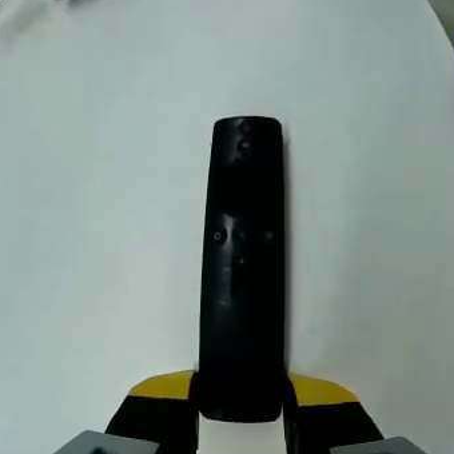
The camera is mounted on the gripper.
### How wide is the long black remote control where the fingers would close on it? Tell me briefly.
Somewhere near 35 millimetres.

### For this image, determine the depth of the long black remote control. Tell me briefly.
111 millimetres from the camera.

